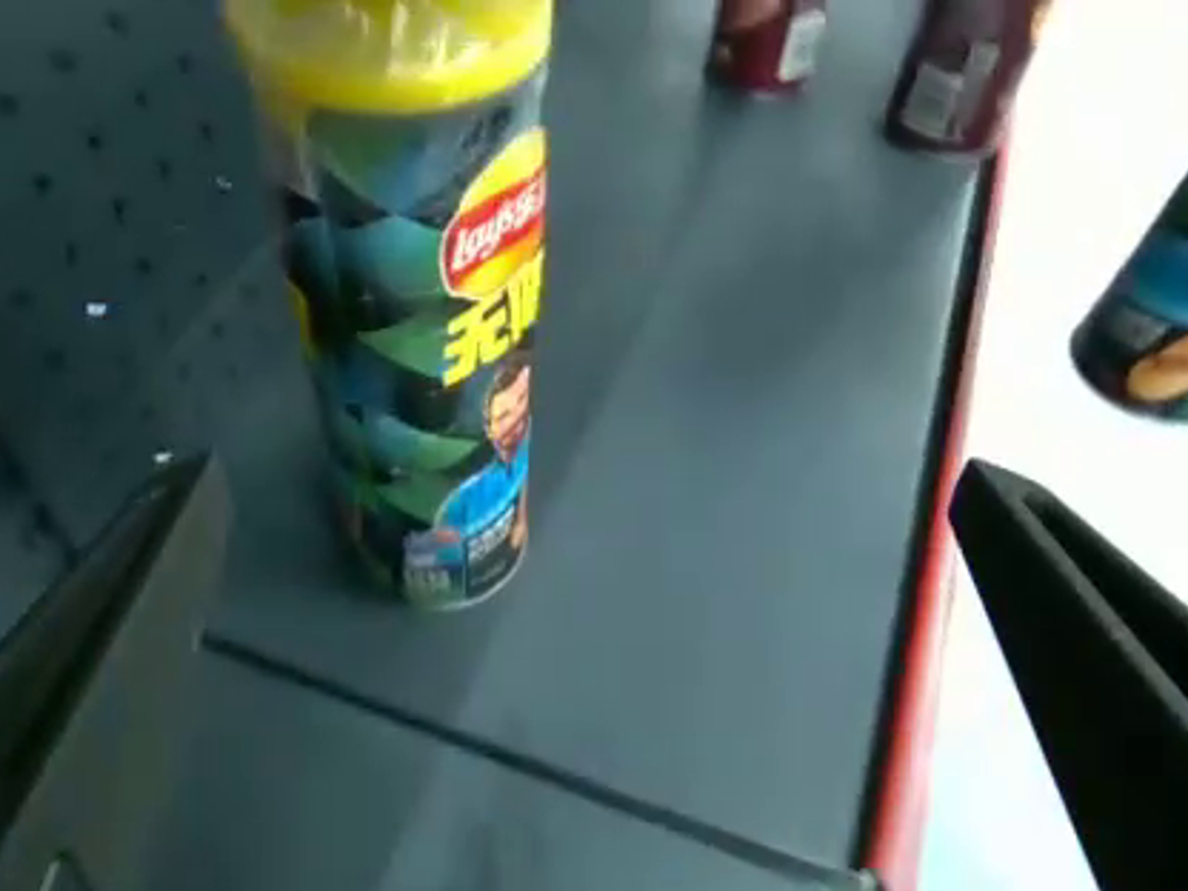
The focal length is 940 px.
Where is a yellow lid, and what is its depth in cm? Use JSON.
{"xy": [352, 55], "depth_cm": 18.5}
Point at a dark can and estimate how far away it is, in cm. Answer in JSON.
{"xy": [772, 55], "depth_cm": 54.1}
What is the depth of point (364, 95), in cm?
18.8
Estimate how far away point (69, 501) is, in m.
0.33
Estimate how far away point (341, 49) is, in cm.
18.5
